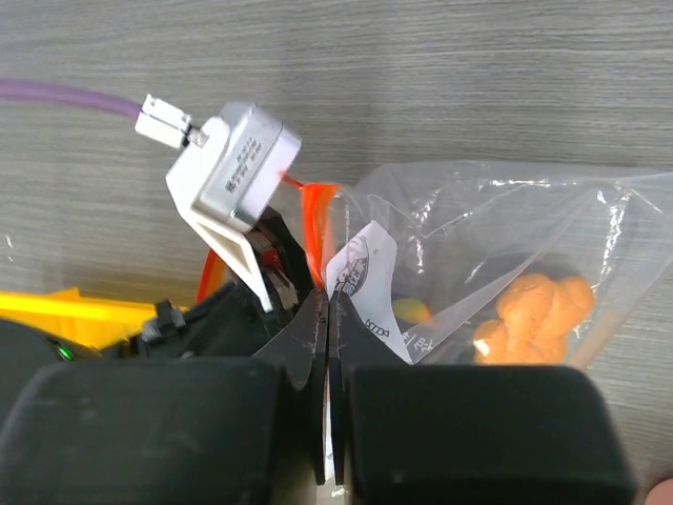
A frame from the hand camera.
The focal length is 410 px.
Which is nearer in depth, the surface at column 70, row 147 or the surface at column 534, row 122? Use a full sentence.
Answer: Depth-wise, of the surface at column 70, row 147 and the surface at column 534, row 122, the nearer is the surface at column 534, row 122.
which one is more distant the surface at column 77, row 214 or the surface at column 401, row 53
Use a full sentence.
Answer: Of the pair the surface at column 77, row 214 and the surface at column 401, row 53, the one farther out is the surface at column 77, row 214.
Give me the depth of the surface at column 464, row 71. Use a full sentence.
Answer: From the lens, the surface at column 464, row 71 is about 26 cm away.
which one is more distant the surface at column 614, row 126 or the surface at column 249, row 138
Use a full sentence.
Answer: Between the surface at column 614, row 126 and the surface at column 249, row 138, the one lying at greater depth is the surface at column 614, row 126.
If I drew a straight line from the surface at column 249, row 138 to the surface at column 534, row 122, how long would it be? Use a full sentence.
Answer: The distance separating the surface at column 249, row 138 and the surface at column 534, row 122 is roughly 19 cm.
